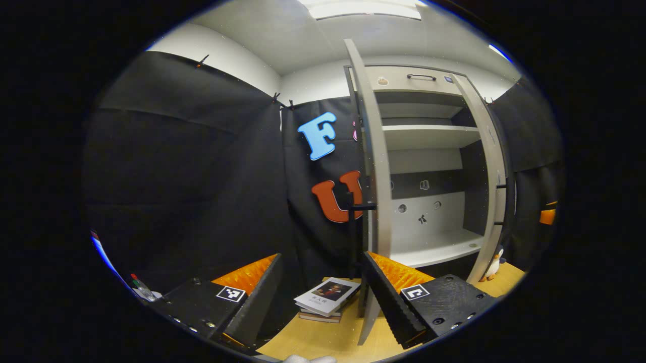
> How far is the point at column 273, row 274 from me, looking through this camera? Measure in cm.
Approx. 11.7 cm
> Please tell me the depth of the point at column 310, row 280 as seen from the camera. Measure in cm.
Approx. 111.1 cm
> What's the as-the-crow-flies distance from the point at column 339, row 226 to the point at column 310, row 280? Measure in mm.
Approx. 612 mm
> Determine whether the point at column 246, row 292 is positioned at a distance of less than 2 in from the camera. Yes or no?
No
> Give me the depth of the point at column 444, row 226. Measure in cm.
Approx. 57.3 cm
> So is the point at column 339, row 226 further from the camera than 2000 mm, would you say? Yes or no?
No
